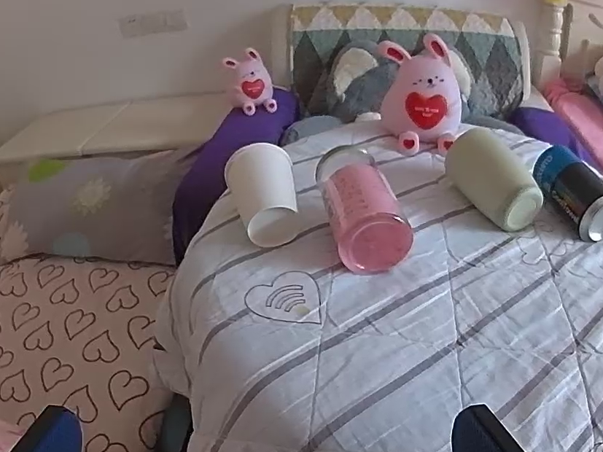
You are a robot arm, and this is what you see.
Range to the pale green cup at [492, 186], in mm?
Around 411 mm.
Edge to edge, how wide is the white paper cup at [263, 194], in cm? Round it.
Just about 7 cm.
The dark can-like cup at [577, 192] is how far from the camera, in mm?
It's 389 mm away.
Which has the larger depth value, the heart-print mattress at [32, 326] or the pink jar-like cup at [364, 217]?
My answer is the heart-print mattress.
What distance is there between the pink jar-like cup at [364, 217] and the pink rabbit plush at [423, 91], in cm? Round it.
It comes to 29 cm.
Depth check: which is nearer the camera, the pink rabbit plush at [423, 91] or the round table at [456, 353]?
The round table is closer.
